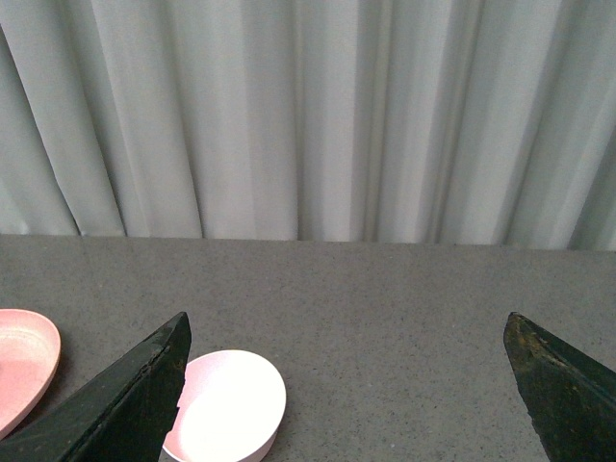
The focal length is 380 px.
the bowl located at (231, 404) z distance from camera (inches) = 15.9
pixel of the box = Box not found.
